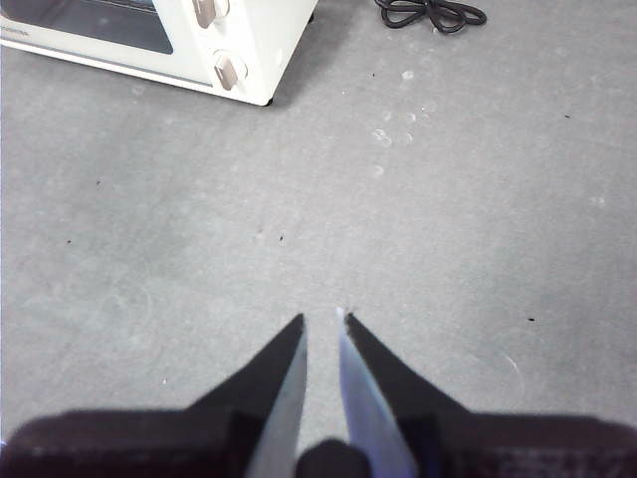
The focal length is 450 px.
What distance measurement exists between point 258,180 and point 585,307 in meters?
0.344

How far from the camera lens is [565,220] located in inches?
17.73

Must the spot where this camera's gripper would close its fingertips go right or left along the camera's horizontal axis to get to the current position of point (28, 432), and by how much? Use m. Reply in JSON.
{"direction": "left", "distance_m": 0.035}

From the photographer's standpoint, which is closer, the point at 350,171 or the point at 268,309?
the point at 268,309

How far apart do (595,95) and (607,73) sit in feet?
0.130

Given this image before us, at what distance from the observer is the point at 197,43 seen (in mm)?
436

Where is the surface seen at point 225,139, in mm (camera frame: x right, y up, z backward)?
(-115, 111, -513)

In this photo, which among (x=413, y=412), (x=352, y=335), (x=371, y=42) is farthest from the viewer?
(x=371, y=42)

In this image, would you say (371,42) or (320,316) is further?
(371,42)

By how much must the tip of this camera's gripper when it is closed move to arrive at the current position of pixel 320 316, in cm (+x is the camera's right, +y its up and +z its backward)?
(-0.5, -4.8, -28.8)

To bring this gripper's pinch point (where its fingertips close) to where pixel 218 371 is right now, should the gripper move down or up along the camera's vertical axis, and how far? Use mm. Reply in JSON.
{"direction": "down", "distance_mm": 95}

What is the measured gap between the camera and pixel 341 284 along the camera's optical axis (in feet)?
1.423

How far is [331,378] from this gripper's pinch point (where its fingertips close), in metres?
0.282

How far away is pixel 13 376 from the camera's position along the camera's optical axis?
406 millimetres

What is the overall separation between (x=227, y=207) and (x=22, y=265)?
0.692 feet

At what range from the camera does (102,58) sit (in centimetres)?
52.8

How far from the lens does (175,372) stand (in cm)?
40.4

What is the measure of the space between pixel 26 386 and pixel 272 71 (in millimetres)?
384

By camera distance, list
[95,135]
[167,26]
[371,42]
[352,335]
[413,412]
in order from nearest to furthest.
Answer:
[413,412]
[352,335]
[167,26]
[95,135]
[371,42]

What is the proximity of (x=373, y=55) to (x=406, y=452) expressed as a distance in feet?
1.823

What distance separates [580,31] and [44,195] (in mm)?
660

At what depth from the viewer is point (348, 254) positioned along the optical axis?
44.7 cm

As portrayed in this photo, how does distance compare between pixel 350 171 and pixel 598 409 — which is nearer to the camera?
pixel 598 409

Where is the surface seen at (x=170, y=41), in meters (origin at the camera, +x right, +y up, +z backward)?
(-0.156, 0.197, -0.453)

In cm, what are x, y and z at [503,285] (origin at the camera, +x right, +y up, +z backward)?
(16.7, -4.5, -42.5)

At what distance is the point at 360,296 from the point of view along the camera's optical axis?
1.404ft

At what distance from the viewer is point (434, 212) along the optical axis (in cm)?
46.2
